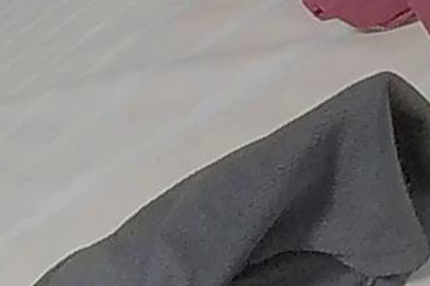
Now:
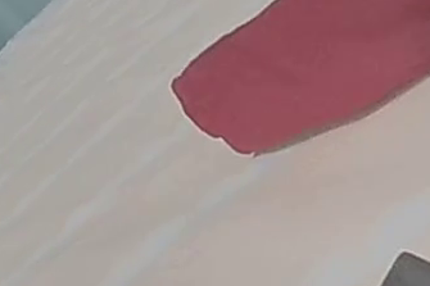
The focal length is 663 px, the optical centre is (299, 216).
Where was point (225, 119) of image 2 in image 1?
out of view
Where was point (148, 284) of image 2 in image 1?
[125, 56]
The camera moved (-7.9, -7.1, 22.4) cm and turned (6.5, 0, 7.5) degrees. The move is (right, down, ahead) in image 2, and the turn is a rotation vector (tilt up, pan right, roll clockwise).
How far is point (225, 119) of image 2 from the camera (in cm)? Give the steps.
In image 1: out of view, so can't triangulate
Estimated depth ≈ 23.8 cm
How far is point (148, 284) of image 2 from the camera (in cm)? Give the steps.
In image 1: (125, 56)
Lens distortion: too large to triangulate
Estimated depth ≈ 25.4 cm
